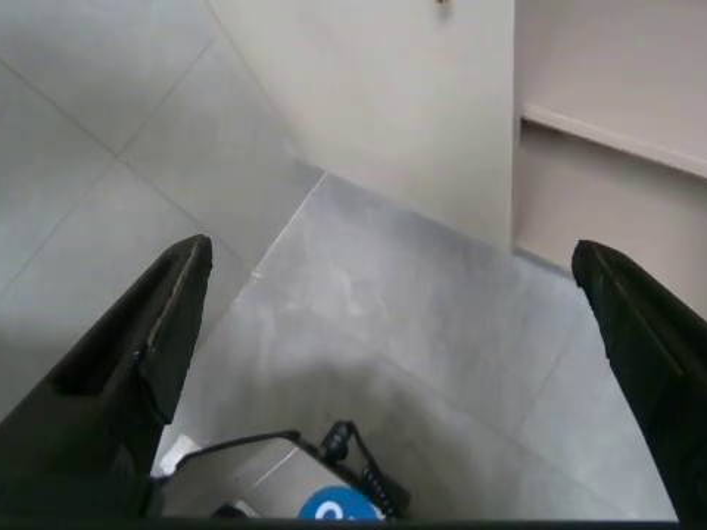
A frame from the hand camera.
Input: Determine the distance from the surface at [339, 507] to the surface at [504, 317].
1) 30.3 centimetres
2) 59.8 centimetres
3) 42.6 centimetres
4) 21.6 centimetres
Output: 3) 42.6 centimetres
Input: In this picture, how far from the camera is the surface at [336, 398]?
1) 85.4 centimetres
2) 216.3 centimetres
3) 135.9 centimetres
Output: 1) 85.4 centimetres
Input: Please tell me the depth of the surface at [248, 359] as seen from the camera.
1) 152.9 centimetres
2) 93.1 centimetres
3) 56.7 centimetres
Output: 2) 93.1 centimetres
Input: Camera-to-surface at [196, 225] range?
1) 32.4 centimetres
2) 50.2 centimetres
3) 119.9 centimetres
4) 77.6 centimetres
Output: 4) 77.6 centimetres
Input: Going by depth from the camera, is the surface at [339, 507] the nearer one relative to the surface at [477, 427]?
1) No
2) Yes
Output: 2) Yes
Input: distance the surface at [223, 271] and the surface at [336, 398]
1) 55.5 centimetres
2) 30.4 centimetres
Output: 2) 30.4 centimetres
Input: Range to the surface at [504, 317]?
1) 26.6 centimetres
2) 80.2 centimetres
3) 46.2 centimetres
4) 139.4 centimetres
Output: 2) 80.2 centimetres
